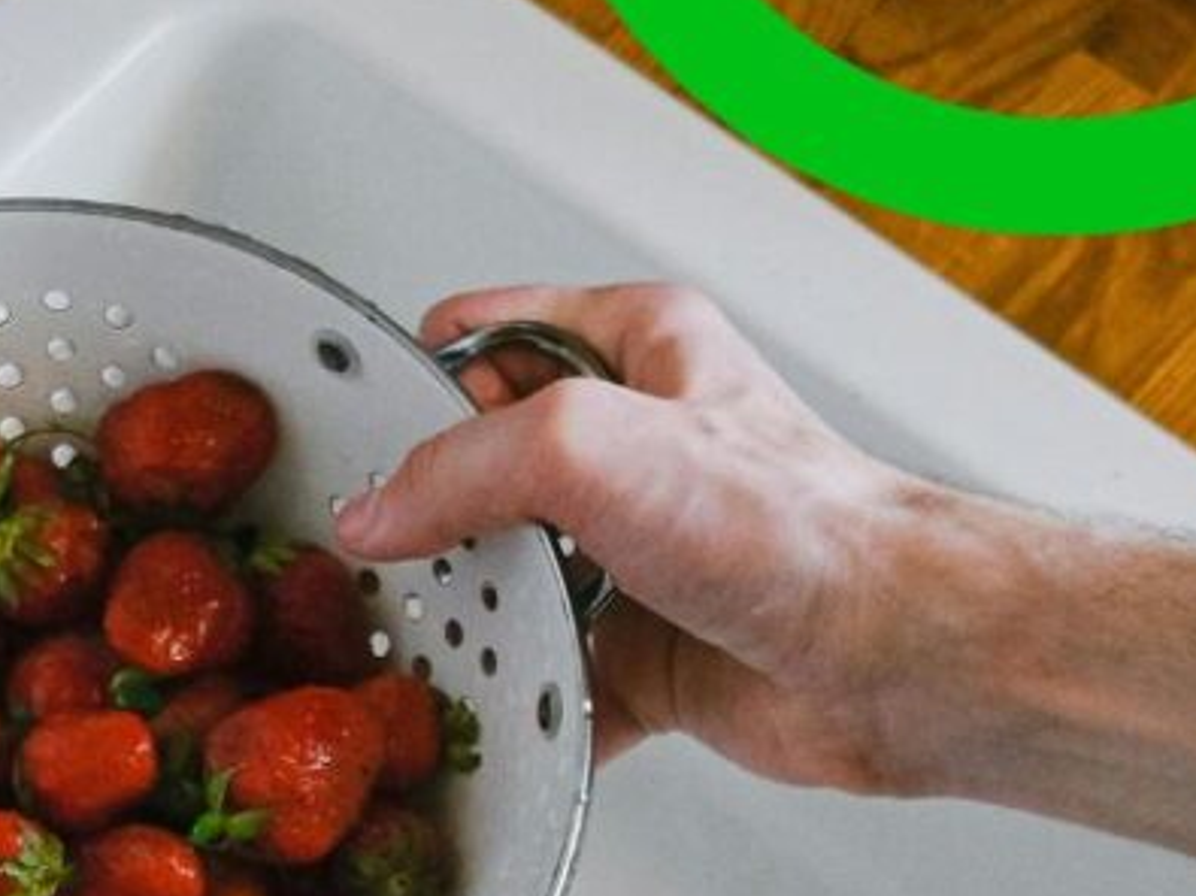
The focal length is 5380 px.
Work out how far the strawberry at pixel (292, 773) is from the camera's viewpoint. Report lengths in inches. about 47.0 in
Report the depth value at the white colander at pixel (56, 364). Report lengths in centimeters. about 125.5 cm
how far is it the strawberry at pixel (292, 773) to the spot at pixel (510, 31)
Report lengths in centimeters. about 22.8 cm
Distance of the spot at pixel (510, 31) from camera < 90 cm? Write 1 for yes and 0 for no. 0
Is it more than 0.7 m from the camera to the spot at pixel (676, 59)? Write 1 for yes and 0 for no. 1
